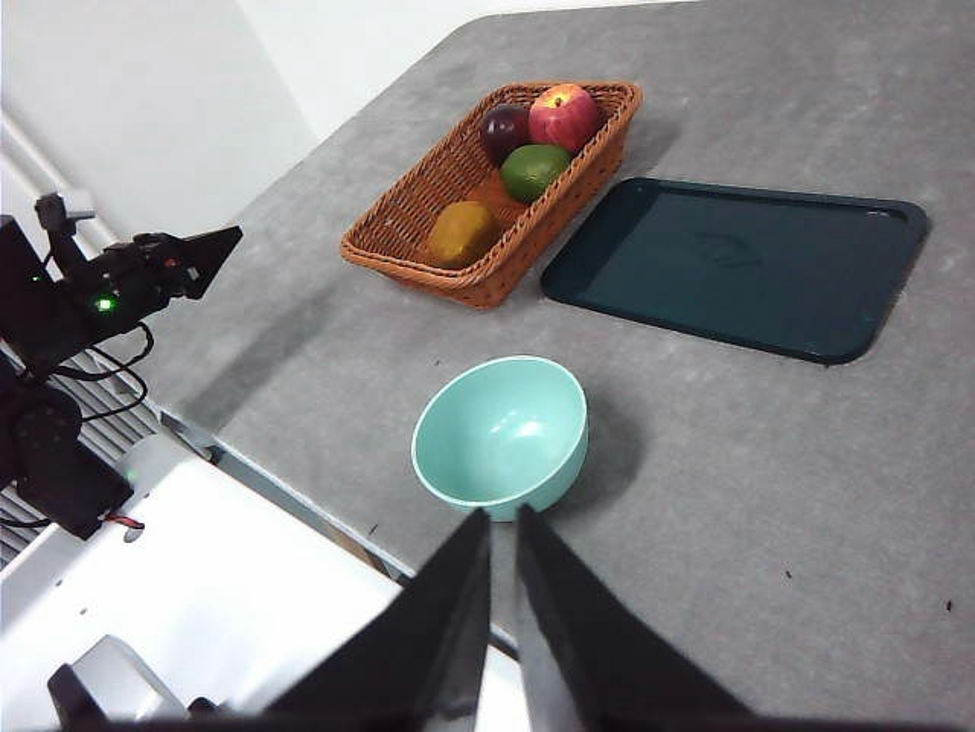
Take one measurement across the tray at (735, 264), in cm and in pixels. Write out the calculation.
Actual span: about 27.5 cm
Opposite edges: (556, 254), (903, 287)
Span in pixels = sqrt((903 - 556)^2 + (287 - 254)^2) = 349 px
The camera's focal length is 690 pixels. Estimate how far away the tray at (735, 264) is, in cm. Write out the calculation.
Depth = focal length * actual span / span in pixels = 690 * 27.5 / 349 = 54.4 cm
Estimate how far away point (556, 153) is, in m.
0.64
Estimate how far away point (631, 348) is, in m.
0.53
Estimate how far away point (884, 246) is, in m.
0.50
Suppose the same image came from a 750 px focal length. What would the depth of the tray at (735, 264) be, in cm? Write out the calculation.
Depth = focal length * actual span / span in pixels = 750 * 27.5 / 349 = 59.1 cm
